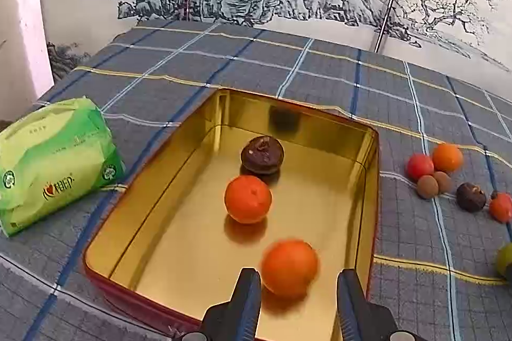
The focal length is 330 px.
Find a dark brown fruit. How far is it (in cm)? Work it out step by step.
Location: (262, 155)
Edge pixels: (245, 146), (281, 164)
Size in pixels = √((281 − 245)² + (164 − 146)²) = 40 px
Physical size ≈ 3.9 cm
Distance from the camera = focal length × physical size / size in pixels = 330 × 3.9 / 40 = 32.2 cm
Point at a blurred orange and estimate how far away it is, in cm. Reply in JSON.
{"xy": [290, 267], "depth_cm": 21.2}
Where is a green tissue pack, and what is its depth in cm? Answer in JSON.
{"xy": [49, 164], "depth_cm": 21.1}
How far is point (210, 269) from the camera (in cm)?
23.6
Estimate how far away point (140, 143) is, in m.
0.316
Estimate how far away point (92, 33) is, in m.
0.700
